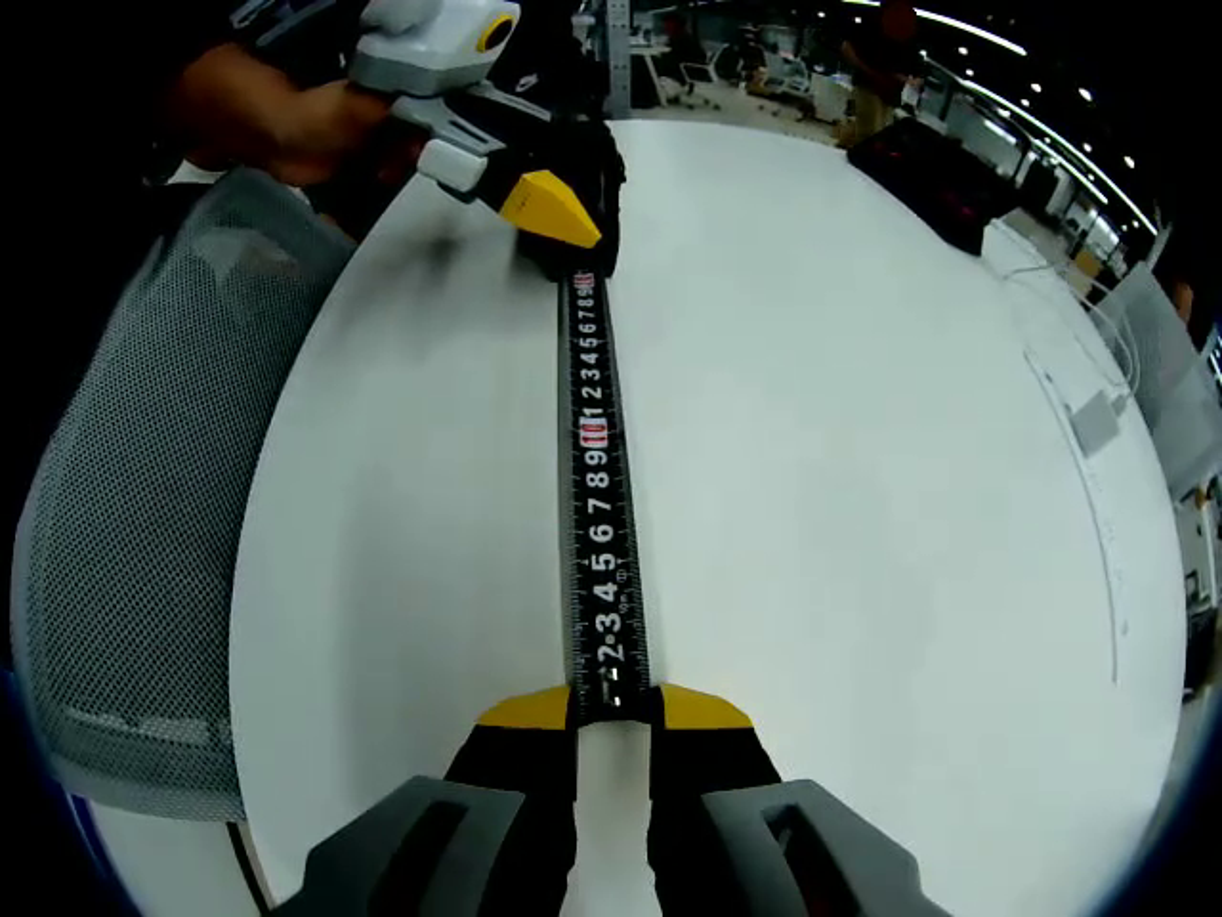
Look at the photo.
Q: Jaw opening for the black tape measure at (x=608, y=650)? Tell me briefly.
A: Maybe 0.023 m.
